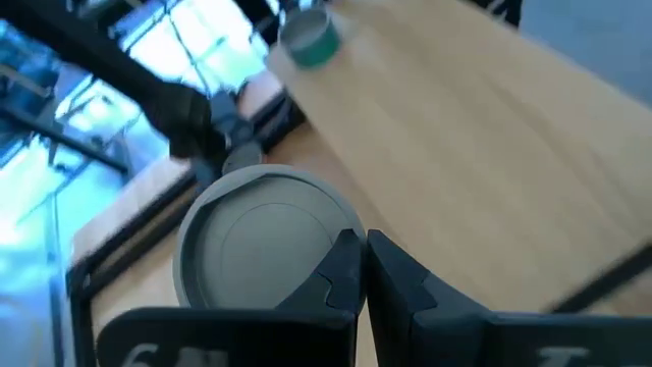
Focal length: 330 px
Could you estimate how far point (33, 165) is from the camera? 275 cm
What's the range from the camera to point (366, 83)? 34 cm
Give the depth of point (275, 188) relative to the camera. 12 cm
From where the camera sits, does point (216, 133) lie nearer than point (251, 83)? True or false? true
